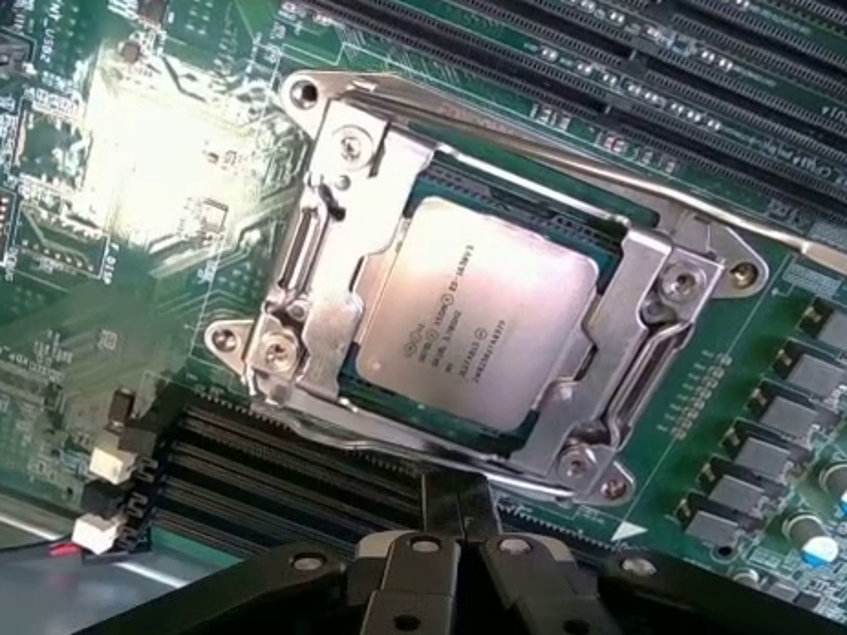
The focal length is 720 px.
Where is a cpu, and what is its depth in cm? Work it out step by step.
Pixel: (478, 315)
Edges: (428, 407), (506, 220)
Apparent size = sqrt((506 - 428)^2 + (407 - 220)^2) = 203 px
Actual size: about 4.2 cm
Depth = focal length * actual size / apparent size = 720 * 4.2 / 203 = 14.9 cm
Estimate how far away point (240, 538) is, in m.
0.171
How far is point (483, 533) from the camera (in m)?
0.124
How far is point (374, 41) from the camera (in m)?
0.134
